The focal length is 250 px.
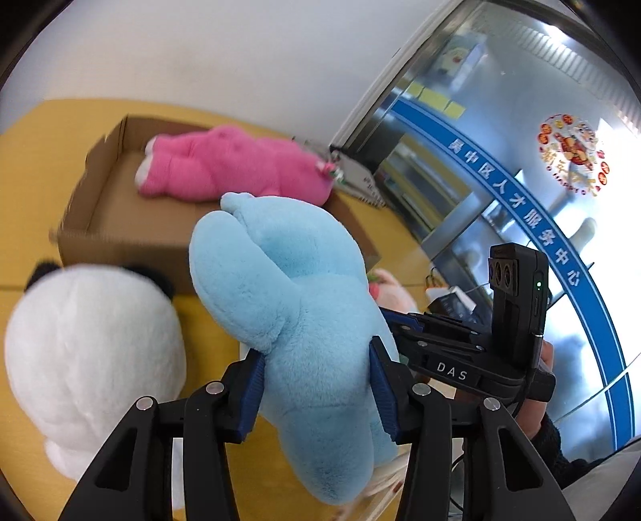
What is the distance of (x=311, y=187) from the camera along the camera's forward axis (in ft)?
1.32

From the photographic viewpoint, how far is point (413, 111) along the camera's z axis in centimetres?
84.6

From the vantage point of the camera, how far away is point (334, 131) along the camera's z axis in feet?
3.25

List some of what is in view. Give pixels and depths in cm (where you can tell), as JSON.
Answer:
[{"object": "glass wall", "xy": [521, 180]}, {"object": "light blue plush toy", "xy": [305, 305], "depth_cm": 10.5}]

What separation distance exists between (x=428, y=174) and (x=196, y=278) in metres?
1.00

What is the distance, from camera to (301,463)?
0.285ft

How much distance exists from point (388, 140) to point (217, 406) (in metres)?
1.19

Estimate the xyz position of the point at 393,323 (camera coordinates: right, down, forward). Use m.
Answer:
(0.058, 0.036, 0.177)

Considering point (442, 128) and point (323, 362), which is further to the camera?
point (442, 128)

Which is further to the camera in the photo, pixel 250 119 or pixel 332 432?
pixel 250 119

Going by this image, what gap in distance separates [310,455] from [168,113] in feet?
2.79

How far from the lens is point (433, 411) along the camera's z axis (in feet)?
0.21

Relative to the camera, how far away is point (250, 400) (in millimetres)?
78

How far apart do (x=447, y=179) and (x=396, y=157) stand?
0.28 m

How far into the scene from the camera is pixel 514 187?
600 mm

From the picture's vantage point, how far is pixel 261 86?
68.8 centimetres

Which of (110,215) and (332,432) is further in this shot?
(110,215)

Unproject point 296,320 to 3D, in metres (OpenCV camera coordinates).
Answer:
(-0.008, 0.019, 0.101)
